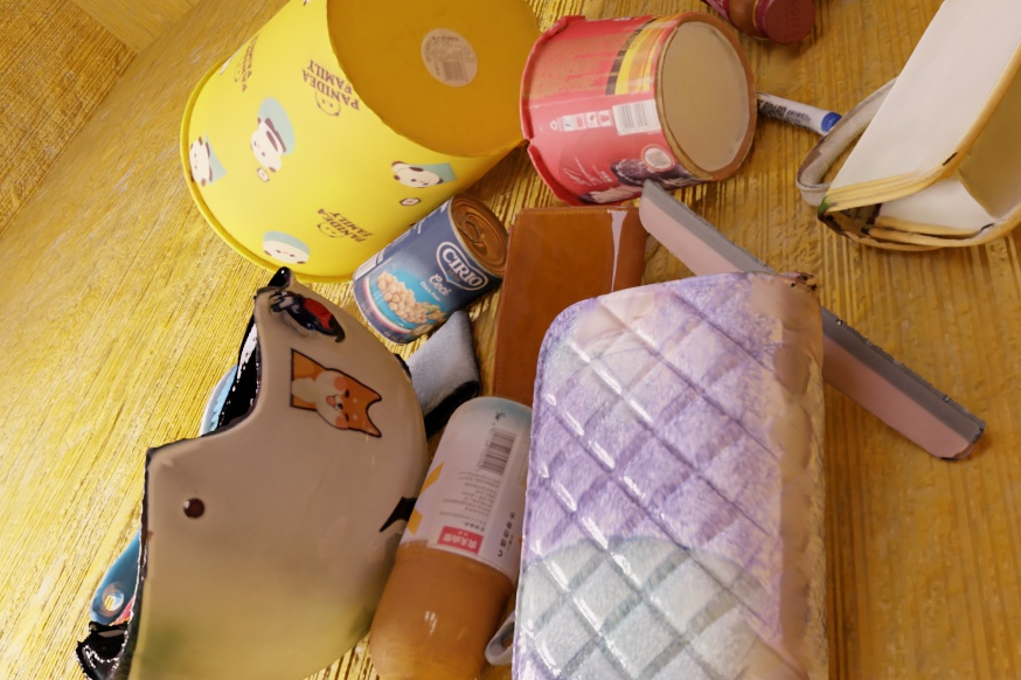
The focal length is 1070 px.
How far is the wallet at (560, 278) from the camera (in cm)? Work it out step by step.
Edge pixels: (558, 206), (528, 405)
Physical size ≈ 12.3 cm
Size in pixels = √((558 - 528)² + (405 - 206)²) = 201 px
Depth = focal length × physical size / size in pixels = 1070 × 12.3 / 201 = 65.5 cm
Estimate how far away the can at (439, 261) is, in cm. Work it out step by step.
Edge pixels: (367, 322), (502, 223)
Physical size ≈ 13.1 cm
Size in pixels = √((502 - 367)² + (322 - 223)²) = 167 px
Depth = focal length × physical size / size in pixels = 1070 × 13.1 / 167 = 83.9 cm
